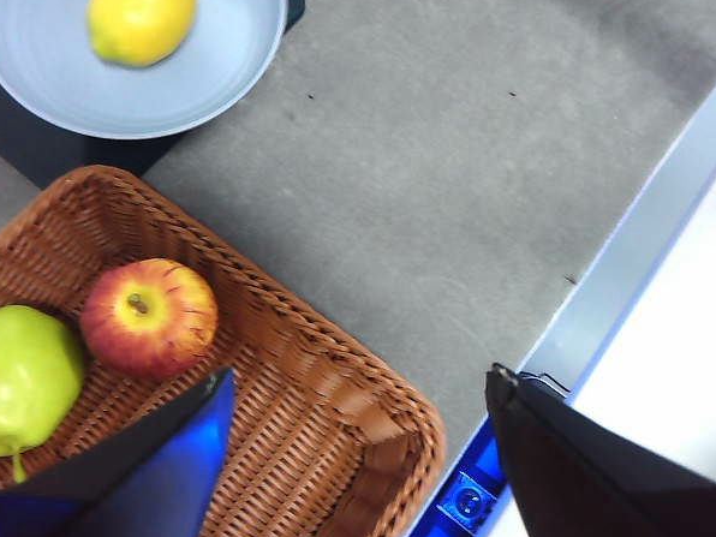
<question>Give me the direct distance from the surface at (x=177, y=311) to the plate @ (x=40, y=67).</question>
<answer>around 27.3 cm</answer>
<question>What is the depth value of the surface at (x=673, y=49)?</question>
<answer>around 47.7 cm</answer>
<question>The surface at (x=398, y=315) from the surface at (x=137, y=39), distance?</question>
<answer>around 28.1 cm</answer>
<question>What's the z-distance of the plate @ (x=40, y=67) from the camera?</question>
<answer>around 44.2 cm</answer>
<question>In terms of distance from the camera, by what margin does the surface at (x=447, y=423) exceed the surface at (x=177, y=311)?</question>
<answer>around 5.9 cm</answer>
<question>depth check: the surface at (x=398, y=315) vs the surface at (x=57, y=6), which is farther</question>
<answer>the surface at (x=57, y=6)</answer>
<question>In this picture, how far from the camera is the surface at (x=105, y=147)?</question>
<answer>around 42.8 cm</answer>
<question>Depth reading at the surface at (x=137, y=39)?</question>
<answer>around 41.0 cm</answer>
